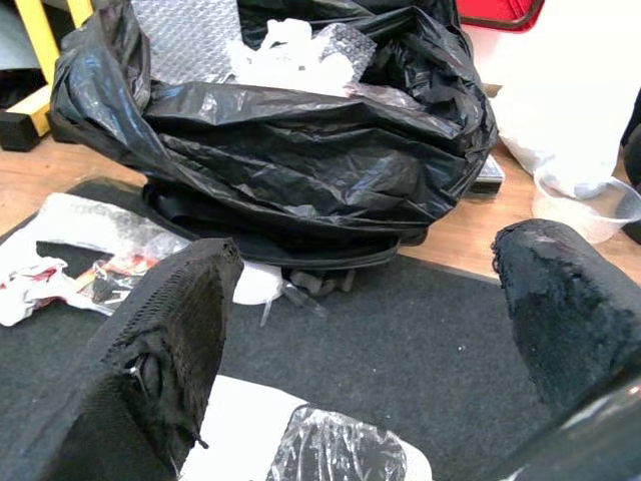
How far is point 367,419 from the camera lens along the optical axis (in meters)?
0.40

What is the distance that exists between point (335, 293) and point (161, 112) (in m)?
0.29

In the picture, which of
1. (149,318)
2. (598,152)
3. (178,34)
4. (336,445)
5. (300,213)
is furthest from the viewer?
(598,152)

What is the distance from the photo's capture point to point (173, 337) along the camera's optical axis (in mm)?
67

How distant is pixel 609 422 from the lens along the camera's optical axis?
54mm

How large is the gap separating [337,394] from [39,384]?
11.63 inches

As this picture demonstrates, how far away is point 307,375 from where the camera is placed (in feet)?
1.41

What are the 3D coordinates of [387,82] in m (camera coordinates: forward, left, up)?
(0.589, -0.098, 0.219)

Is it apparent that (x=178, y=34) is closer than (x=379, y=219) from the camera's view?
No

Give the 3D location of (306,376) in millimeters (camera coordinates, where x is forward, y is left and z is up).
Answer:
(429, 13, -149)

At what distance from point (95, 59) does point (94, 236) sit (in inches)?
9.23

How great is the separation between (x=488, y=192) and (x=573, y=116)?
0.712 ft

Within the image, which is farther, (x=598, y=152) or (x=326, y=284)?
(x=598, y=152)

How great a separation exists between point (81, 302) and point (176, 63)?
33.0 centimetres

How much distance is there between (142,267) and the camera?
51.5 cm

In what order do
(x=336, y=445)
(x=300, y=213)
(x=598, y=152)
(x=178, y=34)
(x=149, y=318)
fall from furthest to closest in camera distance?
(x=598, y=152), (x=178, y=34), (x=300, y=213), (x=336, y=445), (x=149, y=318)

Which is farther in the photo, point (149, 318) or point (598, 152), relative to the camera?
point (598, 152)

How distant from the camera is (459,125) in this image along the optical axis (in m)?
0.41

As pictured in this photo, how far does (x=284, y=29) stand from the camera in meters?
0.58

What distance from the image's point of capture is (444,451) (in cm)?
37.9

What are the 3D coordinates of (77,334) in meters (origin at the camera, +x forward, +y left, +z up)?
(0.451, 0.268, -0.111)

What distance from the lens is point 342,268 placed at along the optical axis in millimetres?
463

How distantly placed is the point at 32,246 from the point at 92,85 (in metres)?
0.22
